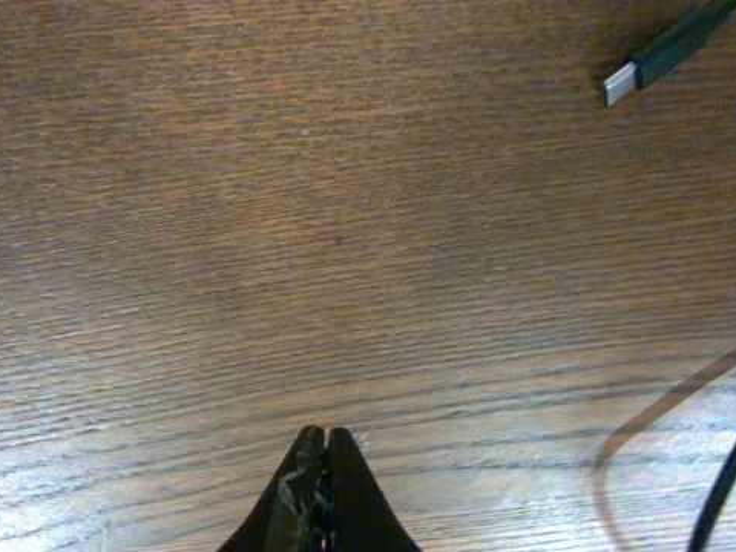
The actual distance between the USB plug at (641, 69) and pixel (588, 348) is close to 2.7 inches.
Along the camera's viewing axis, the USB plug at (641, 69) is 4.5 inches out.
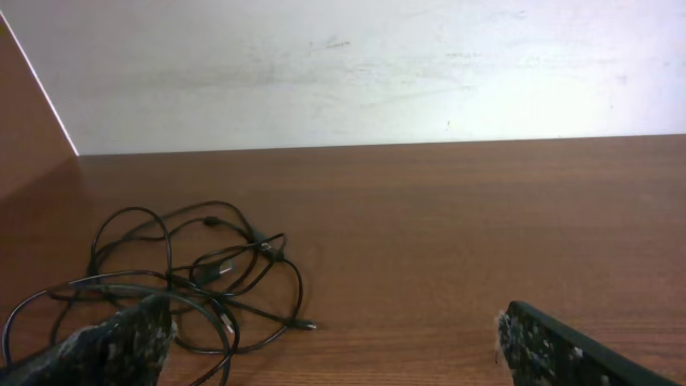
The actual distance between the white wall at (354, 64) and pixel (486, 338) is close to 17.2 inches.
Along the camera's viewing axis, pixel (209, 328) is 11.6 inches out.
